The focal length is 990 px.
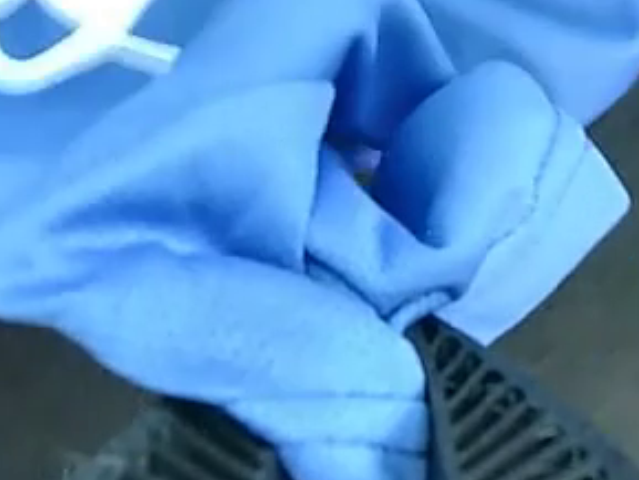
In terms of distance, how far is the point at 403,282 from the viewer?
0.120 m

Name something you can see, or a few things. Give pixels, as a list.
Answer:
- blue shirt [264,164]

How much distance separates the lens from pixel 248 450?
105mm

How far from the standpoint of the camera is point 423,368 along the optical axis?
0.116 metres

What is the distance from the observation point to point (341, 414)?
0.109 meters

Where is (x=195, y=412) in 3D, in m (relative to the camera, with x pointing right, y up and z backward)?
(-0.013, -0.018, -0.108)

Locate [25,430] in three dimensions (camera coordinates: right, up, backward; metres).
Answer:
(-0.060, -0.039, -0.219)

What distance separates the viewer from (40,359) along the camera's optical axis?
0.216 m

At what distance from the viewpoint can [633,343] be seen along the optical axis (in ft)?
0.693

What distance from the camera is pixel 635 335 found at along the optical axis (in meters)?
0.211

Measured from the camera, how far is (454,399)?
0.356 ft
